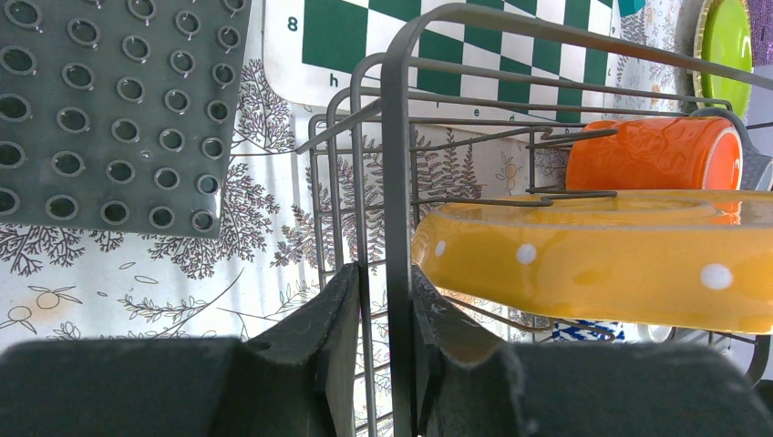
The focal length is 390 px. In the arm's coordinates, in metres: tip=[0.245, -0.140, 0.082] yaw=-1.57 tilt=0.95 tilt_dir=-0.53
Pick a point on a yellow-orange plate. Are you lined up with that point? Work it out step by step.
Yellow-orange plate: pixel (620, 263)
Spot straight below the gripper: (304, 246)
Offset right in the image ≈ 0.035 m
Offset up in the image ≈ 0.010 m (measured in the arm's xy plane; from this camera angle, the point appears below the landing spot)
Image right, in the arm's axes = (cos(yaw), sin(yaw)) = (cos(-1.57), sin(-1.57)) = (0.001, -1.000)
Image up, in the arm's axes = (-sin(yaw), cos(yaw)) = (1.000, 0.001)
Move = offset right * image right + offset up * image up = 0.035 * (0.001, -1.000) + 0.010 * (1.000, 0.001) = (0.010, -0.035) m
Target = tip + move = (0.245, -0.140) + (0.010, -0.035) = (0.255, -0.175) m
Distance to move = sqrt(0.010^2 + (-0.035)^2) = 0.036 m
Lined up (within 0.02 m)? 0.036 >= 0.02, so no
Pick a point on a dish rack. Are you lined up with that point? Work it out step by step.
Dish rack: pixel (394, 137)
Spot straight below the gripper: (304, 246)
Offset right in the image ≈ -0.024 m (measured in the arm's xy plane; from this camera angle, the point appears right of the landing spot)
Offset up in the image ≈ 0.045 m
Image right, in the arm's axes = (cos(yaw), sin(yaw)) = (cos(-1.57), sin(-1.57)) = (0.001, -1.000)
Image up, in the arm's axes = (-sin(yaw), cos(yaw)) = (1.000, 0.001)
Move = offset right * image right + offset up * image up = -0.024 * (0.001, -1.000) + 0.045 * (1.000, 0.001) = (0.045, 0.024) m
Target = tip + move = (0.245, -0.140) + (0.045, 0.024) = (0.290, -0.116) m
Distance to move = sqrt(0.045^2 + 0.024^2) = 0.051 m
Lined up (within 0.02 m)? 0.051 >= 0.02, so no
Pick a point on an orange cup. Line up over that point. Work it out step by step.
Orange cup: pixel (652, 153)
Spot straight below the gripper: (304, 246)
Offset right in the image ≈ 0.207 m
Offset up in the image ≈ 0.054 m
Image right, in the arm's axes = (cos(yaw), sin(yaw)) = (cos(-1.57), sin(-1.57)) = (0.001, -1.000)
Image up, in the arm's axes = (-sin(yaw), cos(yaw)) = (1.000, 0.001)
Move = offset right * image right + offset up * image up = 0.207 * (0.001, -1.000) + 0.054 * (1.000, 0.001) = (0.054, -0.207) m
Target = tip + move = (0.245, -0.140) + (0.054, -0.207) = (0.299, -0.347) m
Distance to move = sqrt(0.054^2 + (-0.207)^2) = 0.214 m
Lined up before the move (within 0.02 m)? 0.214 >= 0.02, so no
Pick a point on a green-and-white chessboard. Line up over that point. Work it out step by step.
Green-and-white chessboard: pixel (474, 36)
Spot straight below the gripper: (304, 246)
Offset right in the image ≈ 0.120 m
Offset up in the image ≈ 0.132 m
Image right, in the arm's axes = (cos(yaw), sin(yaw)) = (cos(-1.57), sin(-1.57)) = (0.001, -1.000)
Image up, in the arm's axes = (-sin(yaw), cos(yaw)) = (1.000, 0.001)
Move = offset right * image right + offset up * image up = 0.120 * (0.001, -1.000) + 0.132 * (1.000, 0.001) = (0.132, -0.120) m
Target = tip + move = (0.245, -0.140) + (0.132, -0.120) = (0.377, -0.260) m
Distance to move = sqrt(0.132^2 + (-0.120)^2) = 0.178 m
Lined up before the move (within 0.02 m)? 0.178 >= 0.02, so no
